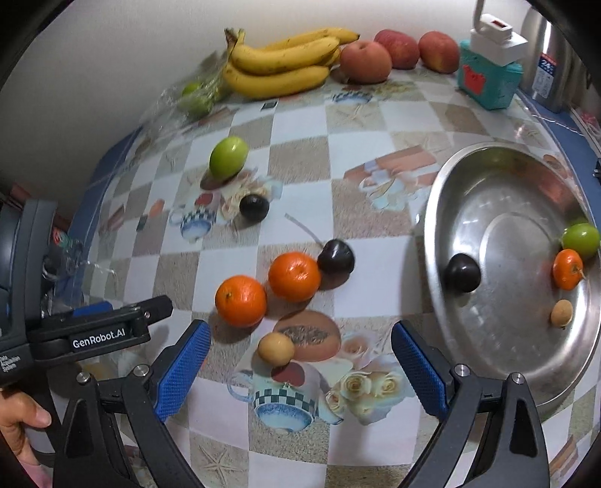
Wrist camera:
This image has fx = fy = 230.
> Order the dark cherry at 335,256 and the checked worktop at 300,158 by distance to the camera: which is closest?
the dark cherry
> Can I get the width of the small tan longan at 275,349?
26 mm
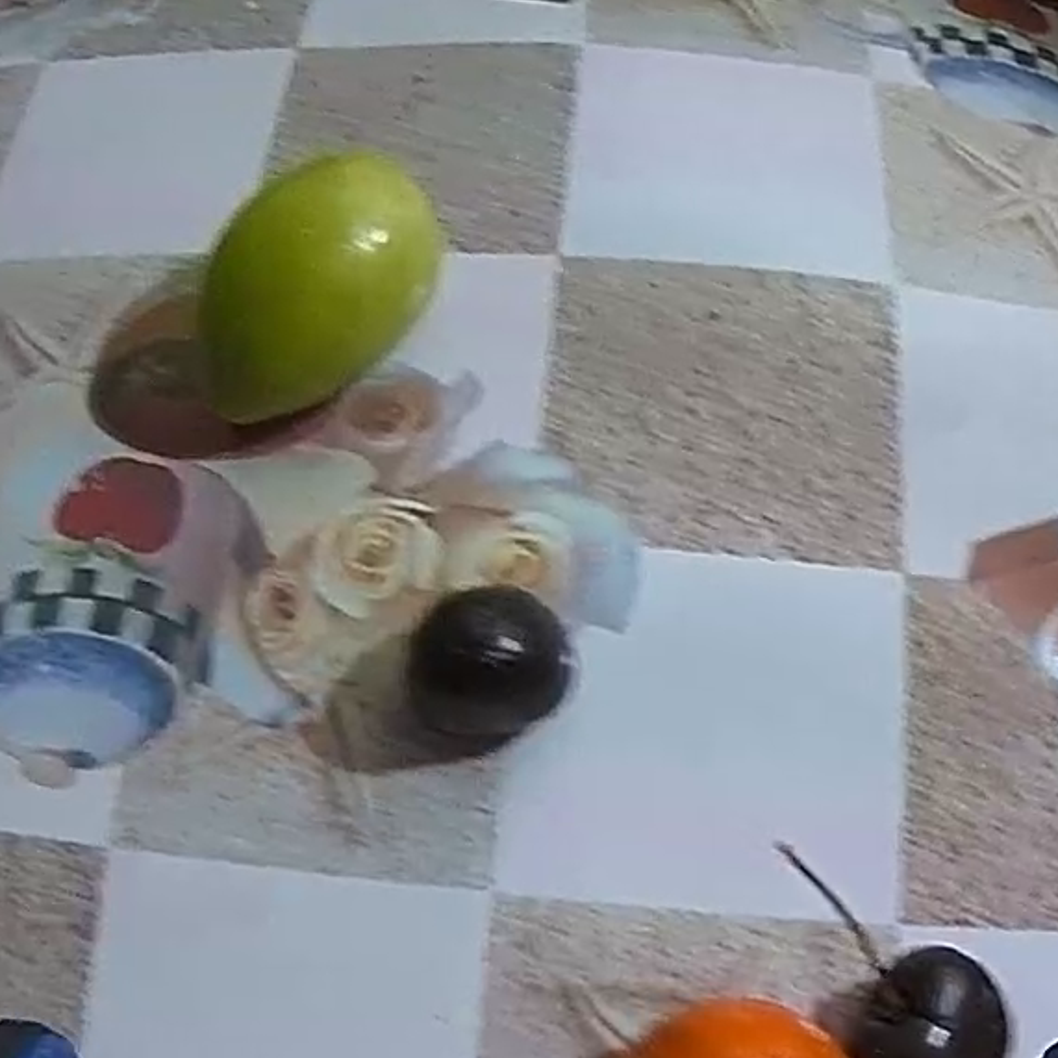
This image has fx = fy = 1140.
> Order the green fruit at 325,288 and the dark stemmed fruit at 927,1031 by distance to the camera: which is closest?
the dark stemmed fruit
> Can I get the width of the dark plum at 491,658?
27 mm
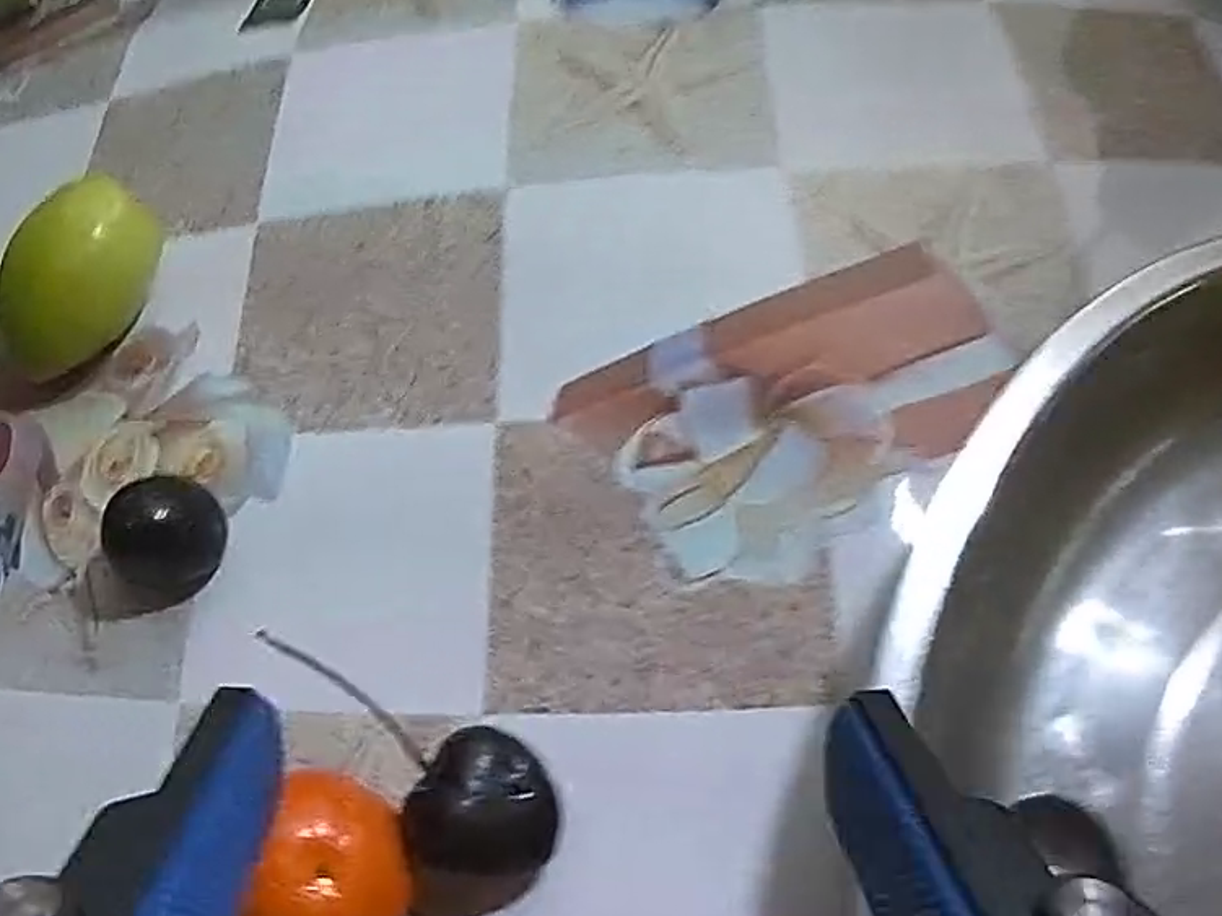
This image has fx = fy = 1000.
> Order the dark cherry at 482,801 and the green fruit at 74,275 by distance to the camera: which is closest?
the dark cherry
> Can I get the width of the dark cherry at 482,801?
27 mm
